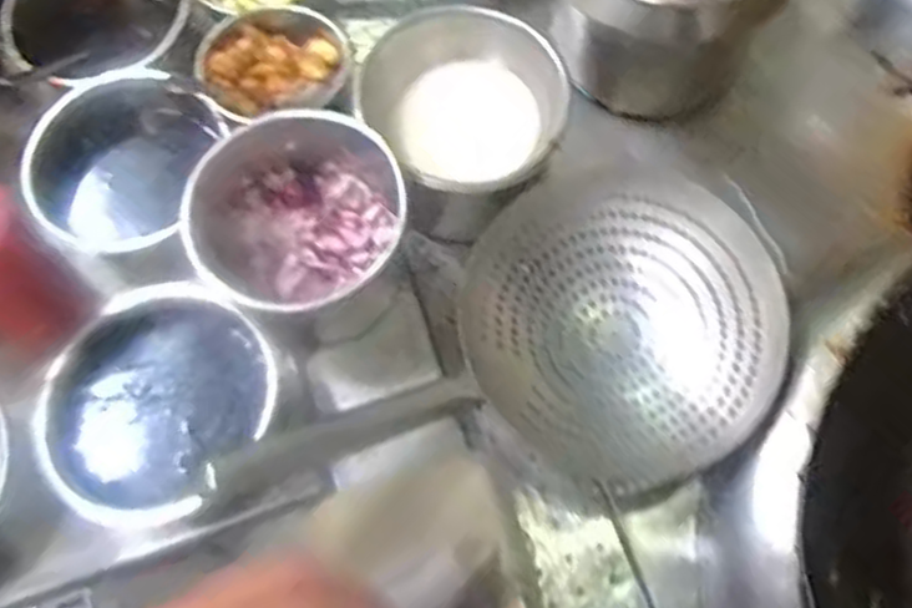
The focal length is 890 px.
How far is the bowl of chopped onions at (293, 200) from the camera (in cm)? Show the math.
Endpoints: (181, 212), (406, 212)
Physical size ≈ 17.1 cm
Size in pixels = 406 - 181 = 225 px
Depth = focal length × physical size / size in pixels = 890 × 17.1 / 225 = 67.6 cm
